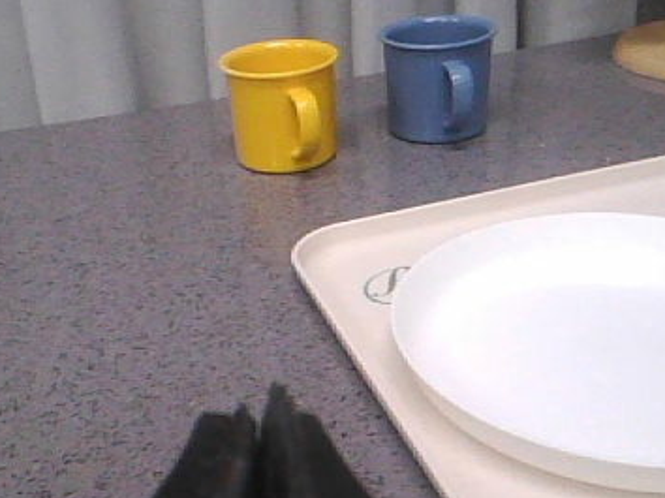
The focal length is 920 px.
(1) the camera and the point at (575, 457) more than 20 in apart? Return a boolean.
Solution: false
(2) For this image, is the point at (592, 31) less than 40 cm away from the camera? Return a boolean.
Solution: false
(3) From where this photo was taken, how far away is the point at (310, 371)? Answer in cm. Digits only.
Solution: 40.0
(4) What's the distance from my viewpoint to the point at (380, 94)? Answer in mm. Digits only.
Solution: 739
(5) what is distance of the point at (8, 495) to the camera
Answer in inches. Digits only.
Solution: 13.2
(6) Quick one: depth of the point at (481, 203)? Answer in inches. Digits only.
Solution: 20.5
